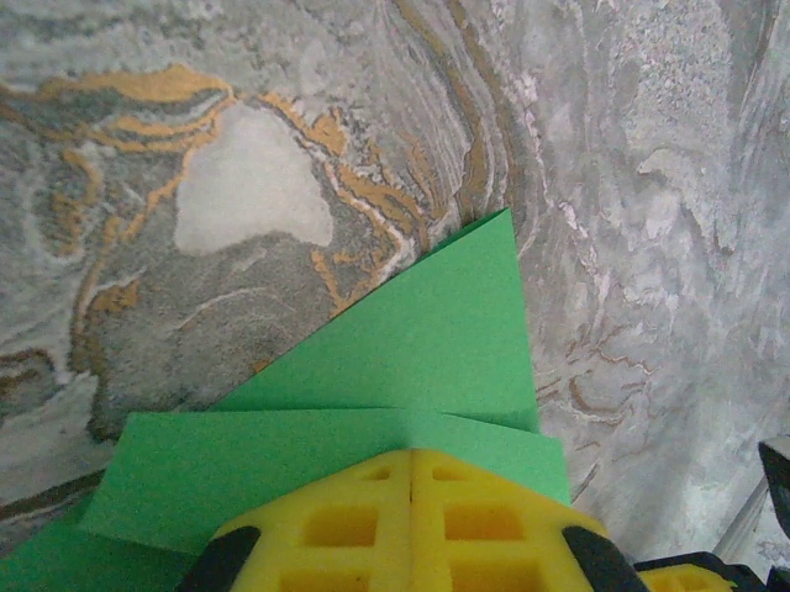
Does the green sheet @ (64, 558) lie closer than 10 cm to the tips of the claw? Yes
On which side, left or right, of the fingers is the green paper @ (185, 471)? Left, no doubt.
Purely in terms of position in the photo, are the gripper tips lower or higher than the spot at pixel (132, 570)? In the photo, the gripper tips appear higher than the spot at pixel (132, 570).
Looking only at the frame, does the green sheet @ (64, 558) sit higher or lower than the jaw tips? In the frame, the green sheet @ (64, 558) appears lower than the jaw tips.
